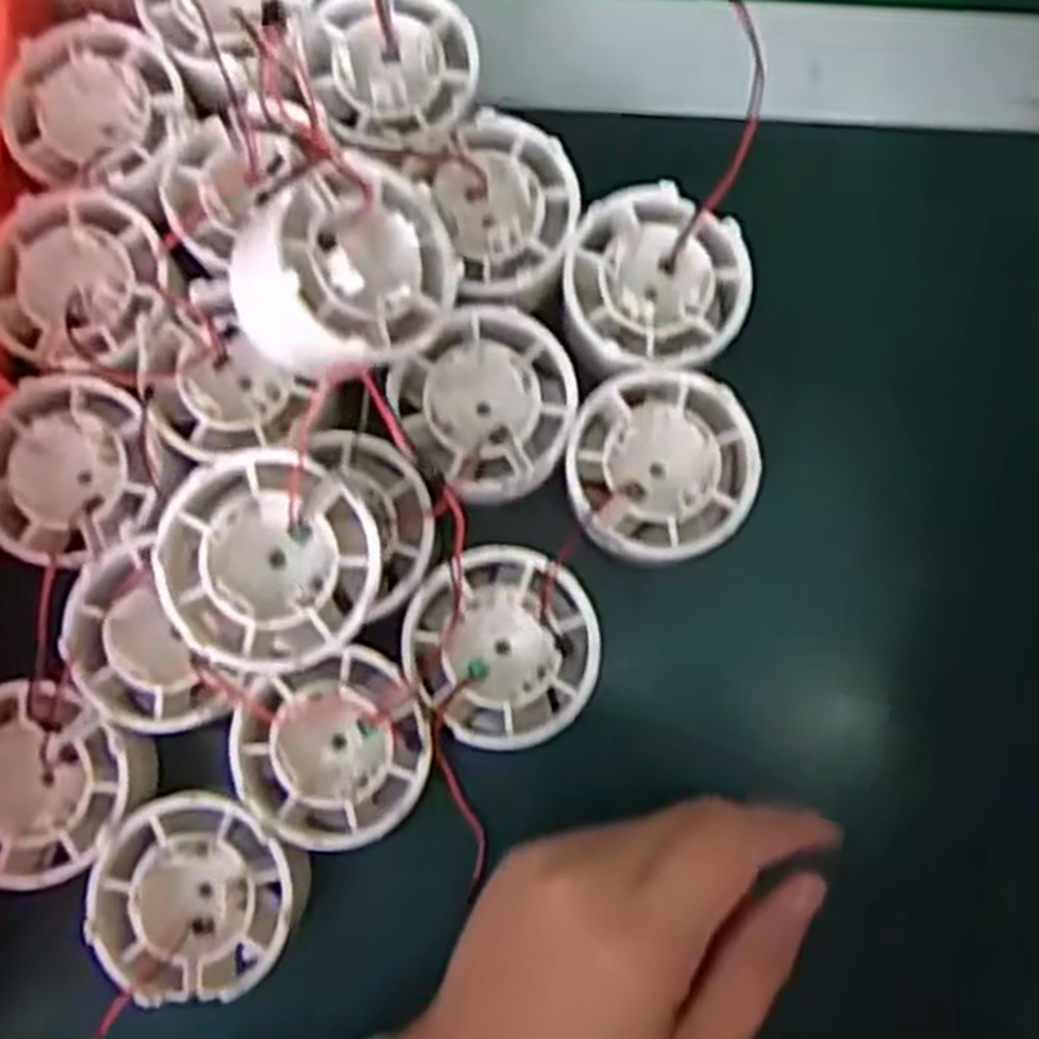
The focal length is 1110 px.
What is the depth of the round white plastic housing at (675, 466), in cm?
31.4
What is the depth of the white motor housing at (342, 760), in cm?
30.1
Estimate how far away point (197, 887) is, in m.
0.284
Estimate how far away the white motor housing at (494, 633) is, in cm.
30.1
